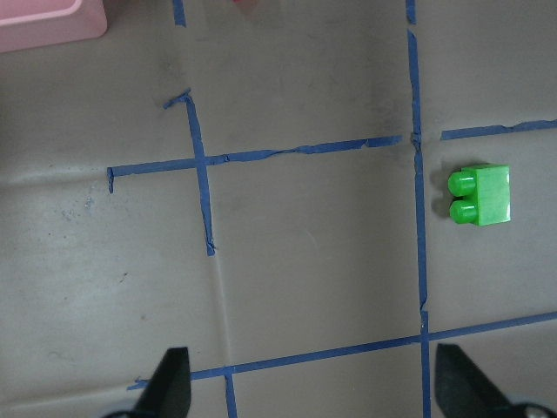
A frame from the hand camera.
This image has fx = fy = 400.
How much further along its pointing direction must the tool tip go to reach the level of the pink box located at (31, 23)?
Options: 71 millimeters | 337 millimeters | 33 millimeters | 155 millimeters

155 millimeters

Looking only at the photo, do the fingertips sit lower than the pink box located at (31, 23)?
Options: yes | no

yes

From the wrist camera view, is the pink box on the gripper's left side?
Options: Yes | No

Yes

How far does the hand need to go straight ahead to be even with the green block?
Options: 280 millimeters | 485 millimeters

280 millimeters

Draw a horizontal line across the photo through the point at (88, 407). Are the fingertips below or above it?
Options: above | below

above

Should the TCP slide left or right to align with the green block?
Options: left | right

right

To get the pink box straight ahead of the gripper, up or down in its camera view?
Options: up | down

up

